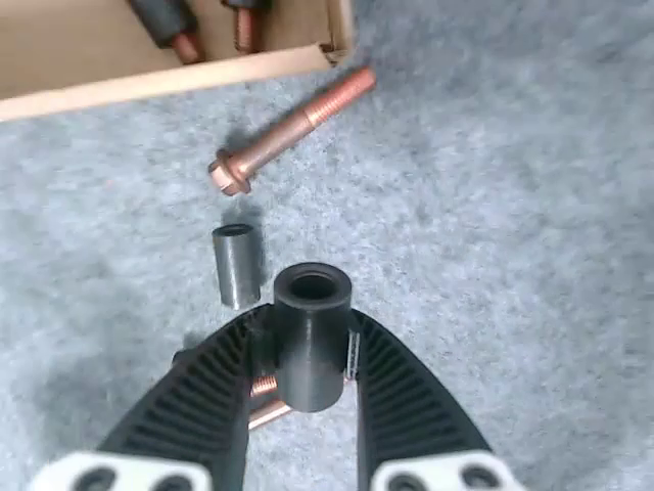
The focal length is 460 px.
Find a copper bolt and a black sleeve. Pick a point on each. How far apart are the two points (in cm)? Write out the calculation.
Copper bolt: pixel (291, 132), depth ≈ 18.2 cm
Black sleeve: pixel (309, 353), depth ≈ 11.5 cm
Difference in the image plane ≈ 7.1 cm
Depth difference = 18.2 − 11.5 = 6.7 cm
Total distance = √(difference in the image plane² + depth difference²) = √(7.1² + 6.7²) = 9.8 cm
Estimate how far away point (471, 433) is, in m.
0.085
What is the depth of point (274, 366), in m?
0.122
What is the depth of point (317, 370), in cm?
11.9
